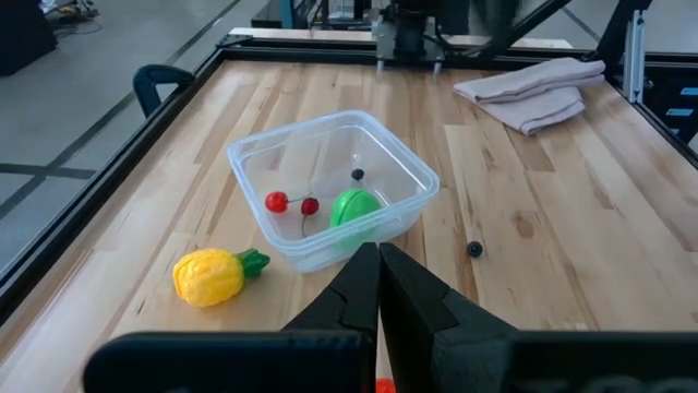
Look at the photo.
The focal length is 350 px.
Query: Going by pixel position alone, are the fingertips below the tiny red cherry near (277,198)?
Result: Yes.
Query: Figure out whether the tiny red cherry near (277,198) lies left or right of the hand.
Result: Left, no doubt.
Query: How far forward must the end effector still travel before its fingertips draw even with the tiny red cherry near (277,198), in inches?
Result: 10.5 in ahead.
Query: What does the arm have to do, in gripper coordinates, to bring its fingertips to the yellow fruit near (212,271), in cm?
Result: The TCP reaches the yellow fruit near (212,271) after a tool-frame translation of 12.6 cm to the left, 9.9 cm down and 15.6 cm forward.
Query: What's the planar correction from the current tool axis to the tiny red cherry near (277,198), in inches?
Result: You'd move 3.6 in to the left and 2.9 in down.
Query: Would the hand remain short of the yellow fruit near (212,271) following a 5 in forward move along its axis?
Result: yes
